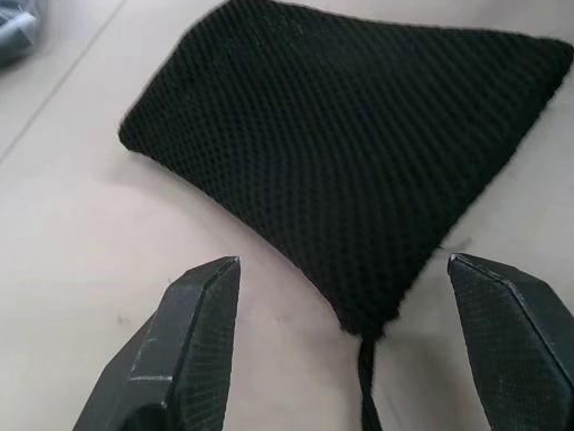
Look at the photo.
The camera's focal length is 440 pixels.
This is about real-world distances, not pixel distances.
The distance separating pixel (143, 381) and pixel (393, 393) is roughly 2.2 inches.
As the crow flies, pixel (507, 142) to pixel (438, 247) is 1.5 inches.
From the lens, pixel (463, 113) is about 5.0 inches away.
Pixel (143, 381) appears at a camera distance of 2.4 inches.
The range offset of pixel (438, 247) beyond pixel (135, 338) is 1.5 inches.
